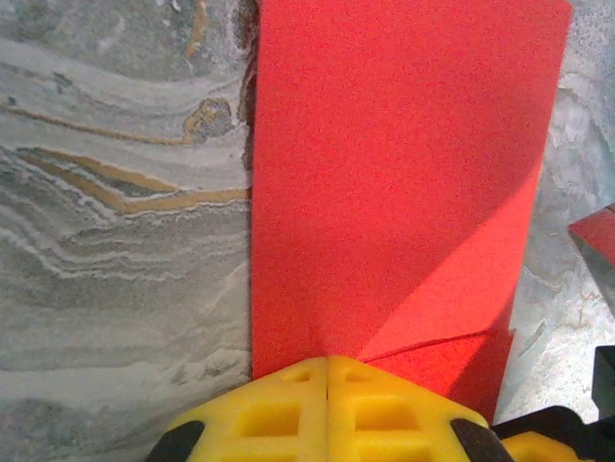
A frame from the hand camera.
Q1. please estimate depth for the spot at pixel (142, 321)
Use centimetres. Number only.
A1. 6.8

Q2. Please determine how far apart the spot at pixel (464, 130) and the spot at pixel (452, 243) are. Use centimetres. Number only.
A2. 3.2

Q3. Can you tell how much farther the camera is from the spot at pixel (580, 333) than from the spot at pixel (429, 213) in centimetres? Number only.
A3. 9.1

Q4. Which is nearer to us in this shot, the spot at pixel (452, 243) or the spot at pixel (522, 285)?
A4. spot at pixel (452, 243)

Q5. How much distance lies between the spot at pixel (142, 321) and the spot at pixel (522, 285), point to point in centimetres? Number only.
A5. 13.9

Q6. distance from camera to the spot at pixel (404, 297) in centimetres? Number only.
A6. 10.6

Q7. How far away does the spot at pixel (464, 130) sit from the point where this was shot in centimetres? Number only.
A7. 10.8

